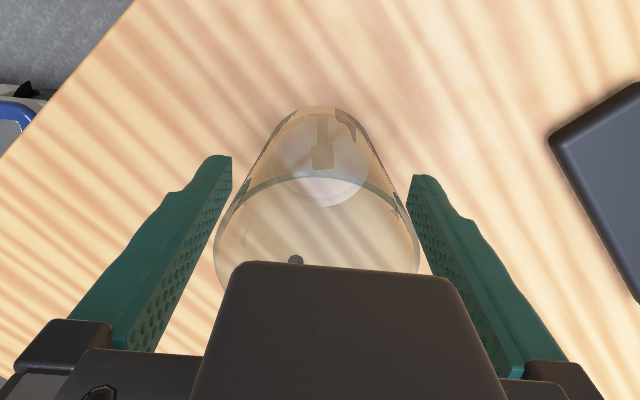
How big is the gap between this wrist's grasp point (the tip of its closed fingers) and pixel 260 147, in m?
0.052

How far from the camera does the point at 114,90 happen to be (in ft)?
0.619

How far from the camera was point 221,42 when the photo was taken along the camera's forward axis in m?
0.177

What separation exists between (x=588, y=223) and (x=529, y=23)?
128 millimetres

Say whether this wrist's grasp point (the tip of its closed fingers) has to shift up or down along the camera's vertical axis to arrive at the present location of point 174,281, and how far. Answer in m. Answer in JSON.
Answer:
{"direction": "down", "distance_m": 0.031}

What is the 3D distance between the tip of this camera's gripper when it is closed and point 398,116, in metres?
0.060

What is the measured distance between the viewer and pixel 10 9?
529 millimetres

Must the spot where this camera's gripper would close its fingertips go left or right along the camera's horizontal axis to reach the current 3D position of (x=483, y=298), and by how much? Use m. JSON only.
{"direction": "right", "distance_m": 0.042}

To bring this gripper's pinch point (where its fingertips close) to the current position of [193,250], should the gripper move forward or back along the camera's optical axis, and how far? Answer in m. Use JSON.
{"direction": "back", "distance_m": 0.054}

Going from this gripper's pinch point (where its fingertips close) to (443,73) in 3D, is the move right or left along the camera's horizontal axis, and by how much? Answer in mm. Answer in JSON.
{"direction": "right", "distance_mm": 61}

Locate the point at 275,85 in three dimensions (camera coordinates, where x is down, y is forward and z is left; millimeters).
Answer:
(-58, 187, 23)

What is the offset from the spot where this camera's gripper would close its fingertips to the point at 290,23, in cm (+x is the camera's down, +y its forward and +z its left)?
(-7.5, 0.4, 1.5)

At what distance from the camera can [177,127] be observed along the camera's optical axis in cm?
19.8

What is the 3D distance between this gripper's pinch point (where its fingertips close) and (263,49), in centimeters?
7.1

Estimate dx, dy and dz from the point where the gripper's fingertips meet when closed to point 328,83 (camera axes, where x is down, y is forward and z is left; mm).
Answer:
(-50, 17, -4)

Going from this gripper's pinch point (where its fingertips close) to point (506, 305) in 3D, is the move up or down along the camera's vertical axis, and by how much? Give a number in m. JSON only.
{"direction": "down", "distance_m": 0.035}

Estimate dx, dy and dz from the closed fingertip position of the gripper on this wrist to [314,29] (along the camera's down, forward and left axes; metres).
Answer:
(-0.072, 0.005, 0.003)

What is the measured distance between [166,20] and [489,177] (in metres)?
0.187

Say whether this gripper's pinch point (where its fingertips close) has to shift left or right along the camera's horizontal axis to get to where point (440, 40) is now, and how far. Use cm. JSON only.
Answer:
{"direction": "right", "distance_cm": 5.7}

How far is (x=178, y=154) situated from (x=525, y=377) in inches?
7.38
